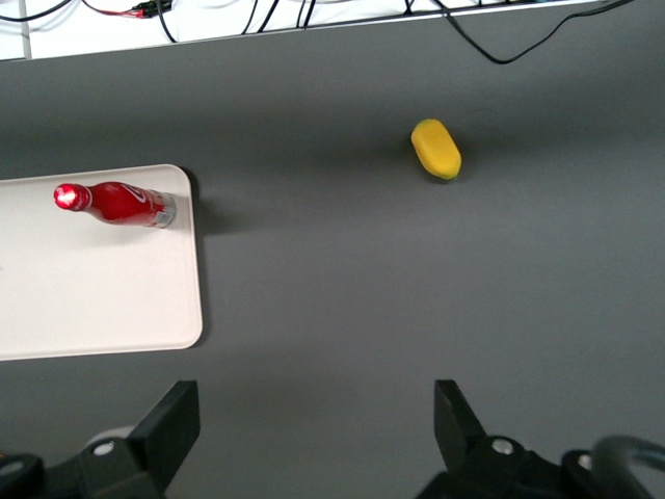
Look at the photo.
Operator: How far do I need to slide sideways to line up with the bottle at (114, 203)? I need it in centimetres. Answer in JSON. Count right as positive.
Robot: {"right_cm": -24.6}
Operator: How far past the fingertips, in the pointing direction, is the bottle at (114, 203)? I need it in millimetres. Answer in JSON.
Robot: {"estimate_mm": 308}
